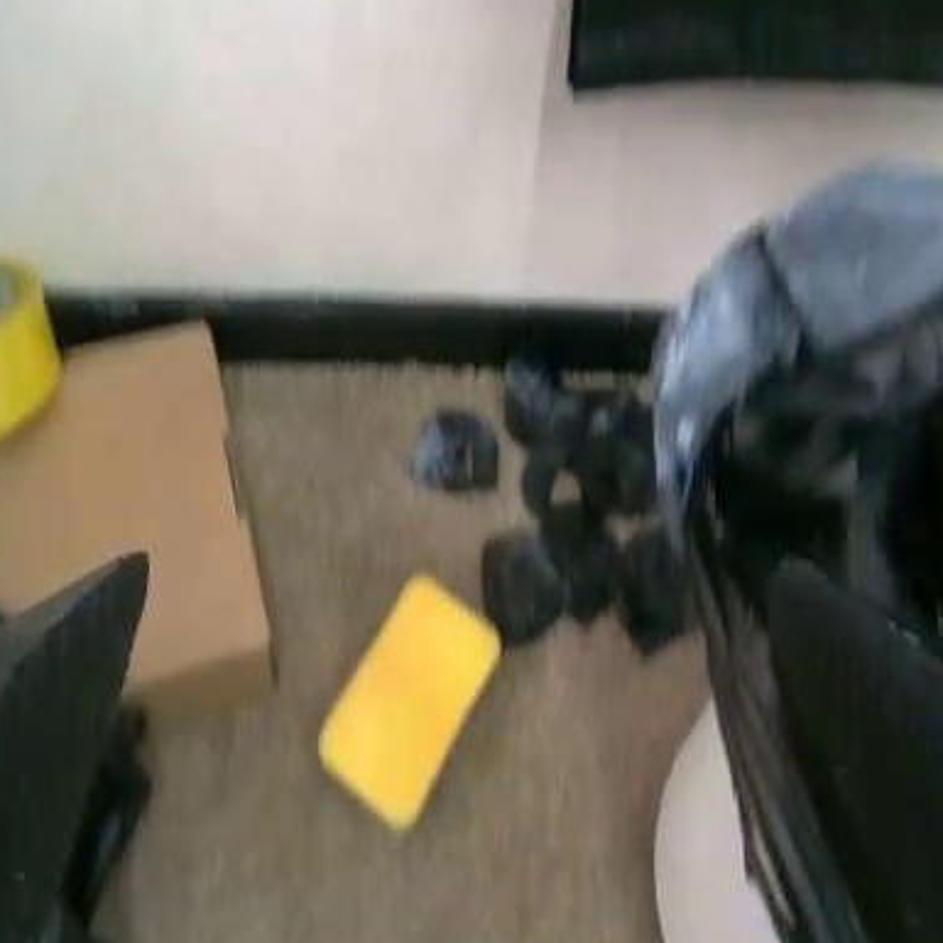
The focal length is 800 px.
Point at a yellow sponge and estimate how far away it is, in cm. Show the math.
Location: (400, 713)
Edges: (356, 674), (458, 726)
Apparent size = √((458 - 356)² + (726 - 674)²) = 114 px
True size ≈ 6.8 cm
Depth = focal length · true size / apparent size = 800 · 6.8 / 114 = 47.7 cm
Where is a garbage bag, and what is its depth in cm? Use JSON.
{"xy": [922, 383], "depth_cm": 25.8}
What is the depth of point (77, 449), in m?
0.509
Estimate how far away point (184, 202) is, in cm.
50.8
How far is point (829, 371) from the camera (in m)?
0.280
